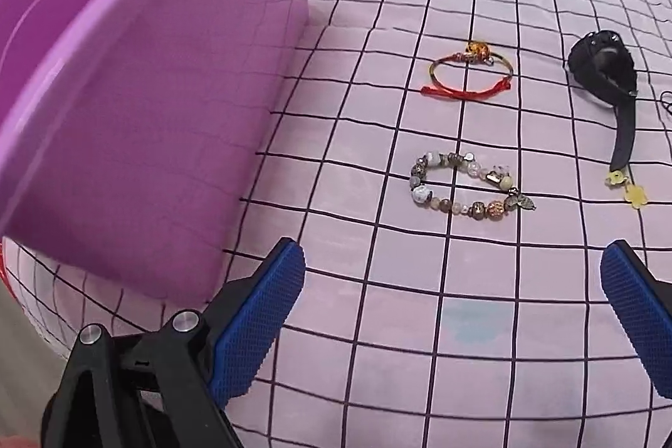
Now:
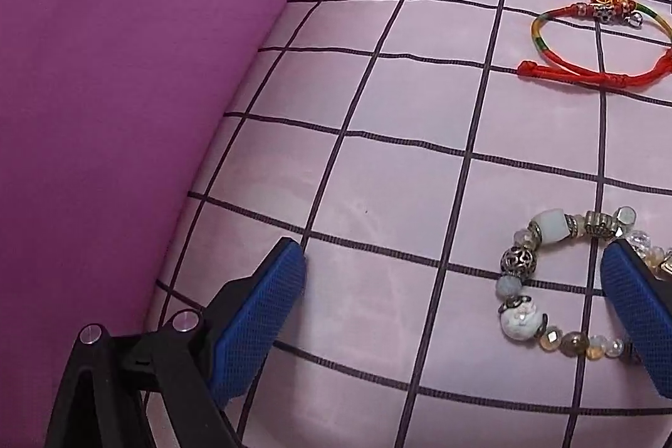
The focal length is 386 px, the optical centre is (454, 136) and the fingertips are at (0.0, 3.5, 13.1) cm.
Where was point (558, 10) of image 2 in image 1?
[445, 58]
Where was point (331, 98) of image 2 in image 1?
[329, 104]
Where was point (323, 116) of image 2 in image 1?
[326, 113]
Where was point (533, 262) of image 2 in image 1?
[424, 172]
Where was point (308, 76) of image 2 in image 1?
[314, 93]
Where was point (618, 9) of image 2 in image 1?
[479, 56]
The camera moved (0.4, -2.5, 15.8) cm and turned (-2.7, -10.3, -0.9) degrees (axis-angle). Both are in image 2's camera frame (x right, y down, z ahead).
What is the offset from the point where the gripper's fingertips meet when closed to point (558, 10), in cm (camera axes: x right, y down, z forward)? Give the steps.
In image 1: (445, 58)
Lens distortion: too large to triangulate
Depth by eye: about 16.9 cm
Right of the camera: about 4.9 cm
Down from the camera: about -5.9 cm
From the fingertips = (right, down, depth) - fingertips = (4.9, -5.9, 16.9) - (0.0, 3.5, 13.1) = (4.9, -9.4, 3.8) cm
Between the fingers? no
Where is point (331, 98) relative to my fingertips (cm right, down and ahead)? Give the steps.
In image 1: (329, 104)
Lens distortion: too large to triangulate
Depth by eye: about 14.5 cm
Right of the camera: about -4.8 cm
Down from the camera: about -1.5 cm
From the fingertips = (right, down, depth) - fingertips = (-4.8, -1.5, 14.5) - (0.0, 3.5, 13.1) = (-4.8, -5.0, 1.4) cm
Between the fingers? no
